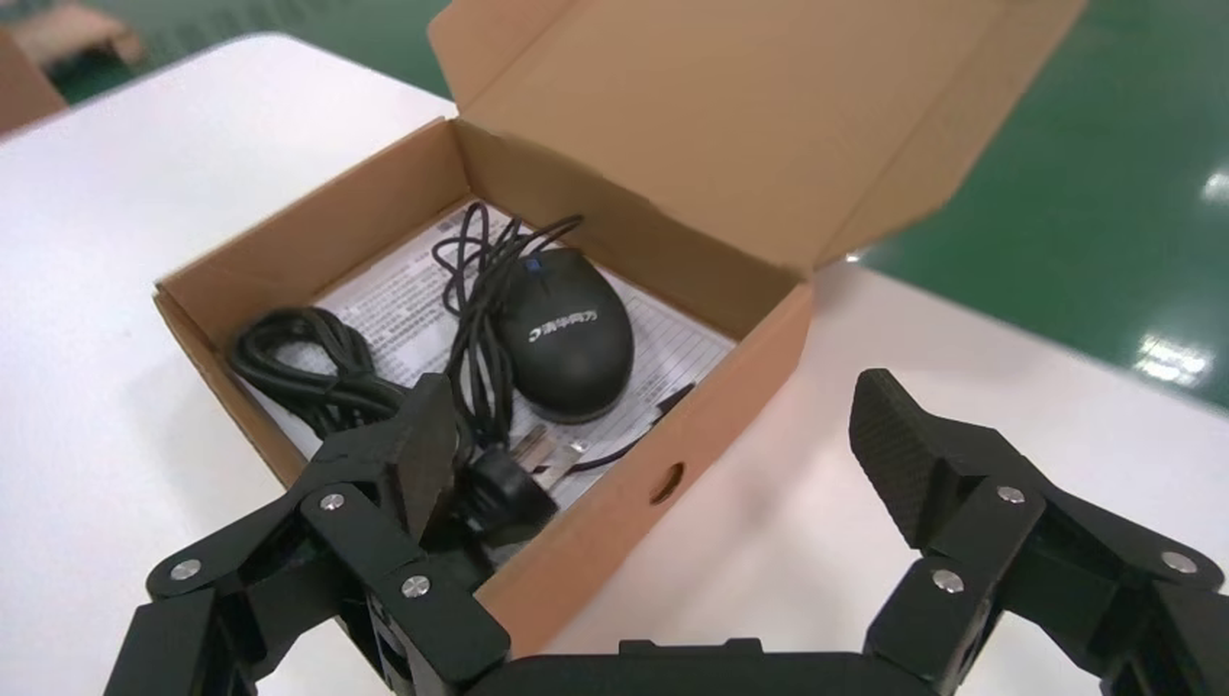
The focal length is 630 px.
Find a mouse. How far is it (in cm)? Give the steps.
Location: (564, 335)
Endpoints: (508, 354), (627, 312)
Apparent size = √((627 - 508)² + (354 - 312)²) = 126 px
Real size ≈ 5.8 cm
Distance from the camera = focal length · real size / apparent size = 630 · 5.8 / 126 = 29.0 cm
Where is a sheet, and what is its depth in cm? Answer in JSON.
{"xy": [392, 296], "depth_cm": 35.3}
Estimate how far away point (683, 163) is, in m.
0.304
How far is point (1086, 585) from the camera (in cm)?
9.3
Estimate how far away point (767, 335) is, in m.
0.243
